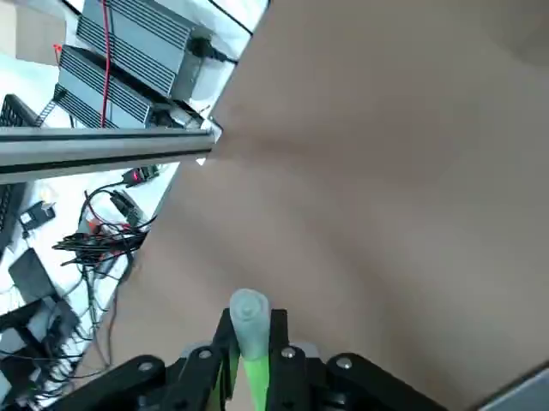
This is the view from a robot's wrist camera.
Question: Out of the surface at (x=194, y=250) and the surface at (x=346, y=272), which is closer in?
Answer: The surface at (x=346, y=272).

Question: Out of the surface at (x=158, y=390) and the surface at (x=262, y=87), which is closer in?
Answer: The surface at (x=158, y=390).

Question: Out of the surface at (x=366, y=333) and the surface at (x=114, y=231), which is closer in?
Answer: The surface at (x=366, y=333).

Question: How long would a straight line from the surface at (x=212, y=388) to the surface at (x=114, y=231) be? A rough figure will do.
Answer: About 74 cm.

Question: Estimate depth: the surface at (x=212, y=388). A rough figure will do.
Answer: About 10 cm.

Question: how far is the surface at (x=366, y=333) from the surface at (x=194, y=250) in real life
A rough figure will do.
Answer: About 35 cm.

